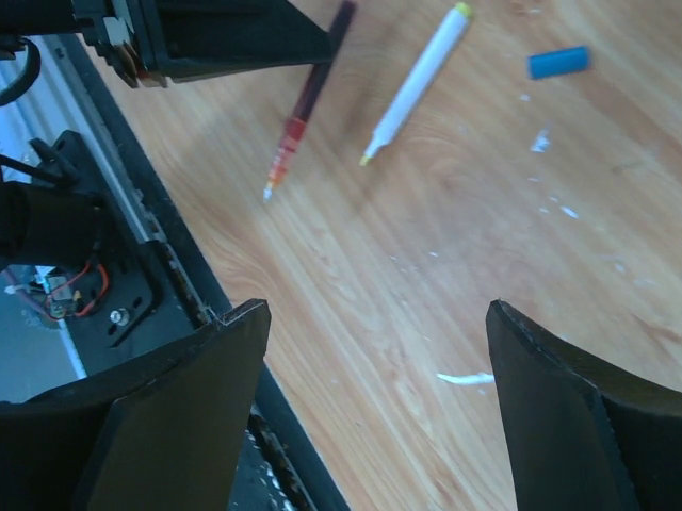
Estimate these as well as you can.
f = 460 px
To bring the tool in line with the blue cap at <567, 61>, nudge it right.
The along-axis distance from the fingertips to the blue cap at <567, 61> works out to 15.4 centimetres.
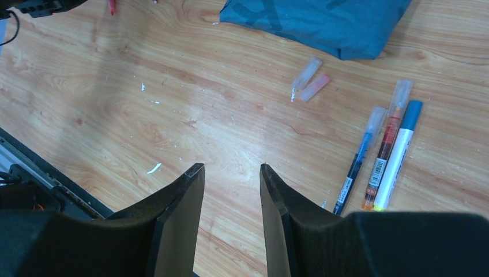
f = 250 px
To bring the tool in line with the pen at <379, 112>, nudge it right.
The along-axis distance from the fingertips to the pen at <379, 112> works out to 11.2 centimetres.
